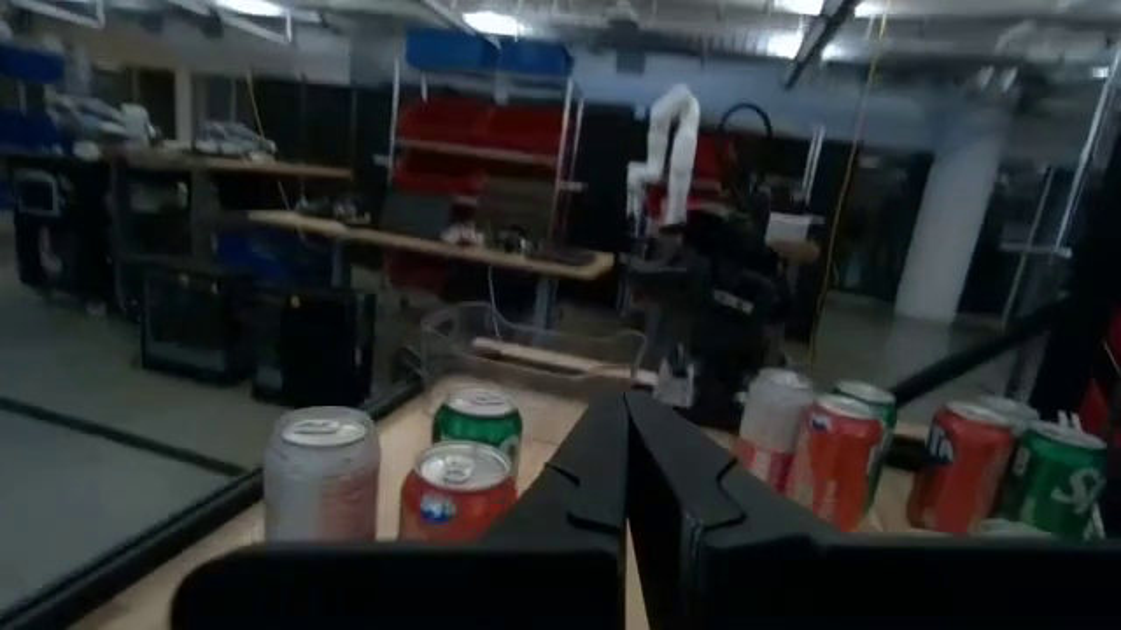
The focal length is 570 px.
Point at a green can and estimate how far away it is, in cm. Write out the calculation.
Location: (477, 413)
Edge pixels: (439, 407), (521, 434)
Span in pixels = sqrt((521 - 439)^2 + (434 - 407)^2) = 86 px
Real span ≈ 6.0 cm
Distance from the camera = focal length * real span / span in pixels = 570 * 6.0 / 86 = 39.8 cm
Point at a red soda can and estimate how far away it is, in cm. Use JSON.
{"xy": [971, 438], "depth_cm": 51.6}
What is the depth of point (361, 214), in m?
3.207
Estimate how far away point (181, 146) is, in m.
3.515
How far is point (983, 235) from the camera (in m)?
3.814
